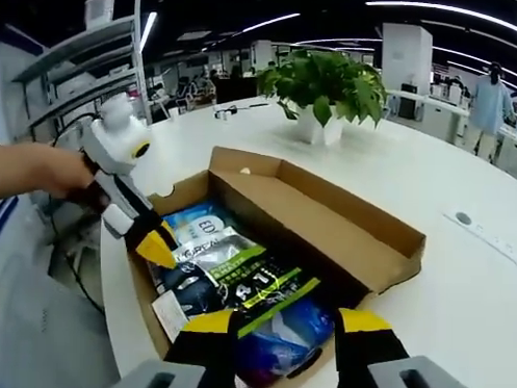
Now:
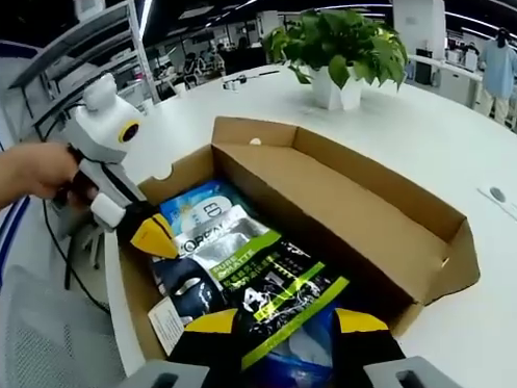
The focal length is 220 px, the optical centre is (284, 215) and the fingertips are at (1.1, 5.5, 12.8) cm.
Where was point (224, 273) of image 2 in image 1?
[219, 273]
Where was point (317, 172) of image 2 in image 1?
[298, 199]
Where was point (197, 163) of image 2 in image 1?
[194, 186]
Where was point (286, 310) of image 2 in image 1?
[269, 300]
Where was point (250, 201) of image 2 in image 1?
[240, 220]
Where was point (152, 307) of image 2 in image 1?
[155, 299]
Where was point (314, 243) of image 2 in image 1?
[294, 254]
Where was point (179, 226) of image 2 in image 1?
[177, 238]
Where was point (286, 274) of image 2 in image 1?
[270, 275]
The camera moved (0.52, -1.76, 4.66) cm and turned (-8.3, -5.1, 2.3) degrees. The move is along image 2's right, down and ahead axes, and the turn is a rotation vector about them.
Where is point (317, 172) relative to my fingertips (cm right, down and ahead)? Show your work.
Match in image 1: (298, 199)
Lens distortion: small
With the camera's turn undone = (298, 199) rotated by (8.3, 5.1, -2.3) degrees = (317, 165)
Parallax in y = 165 − 172 = -7 px, too small to triangulate
Depth by eye ≈ 28.2 cm
Right of the camera ≈ 4.3 cm
Down from the camera ≈ -5.7 cm
From the fingertips = (right, down, depth) − fingertips = (4.3, -5.7, 28.2) − (1.1, 5.5, 12.8) = (3.2, -11.2, 15.4) cm
Between the fingers? no
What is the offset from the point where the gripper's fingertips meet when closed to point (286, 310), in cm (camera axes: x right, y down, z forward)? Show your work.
Match in image 1: (269, 300)
Lens distortion: small
With the camera's turn undone = (269, 300) rotated by (8.3, 5.1, -2.3) degrees = (292, 265)
Parallax in y = 265 − 310 = -45 px
Pixels from centre = 265 − 215 = 50 px
Depth = (focal length × move down − pixels from centre × move ahead) ÷ parallax = (220 × (-1.76) − 50 × 4.66) ÷ (-45) = (-387.2 − 233) ÷ (-45) = -620.2 ÷ (-45) = 13.8 cm
Right of the camera ≈ 0.1 cm
Down from the camera ≈ 6.4 cm
From the fingertips = (right, down, depth) − fingertips = (0.1, 6.4, 13.8) − (1.1, 5.5, 12.8) = (-1.0, 0.9, 1.0) cm
Between the fingers? maybe
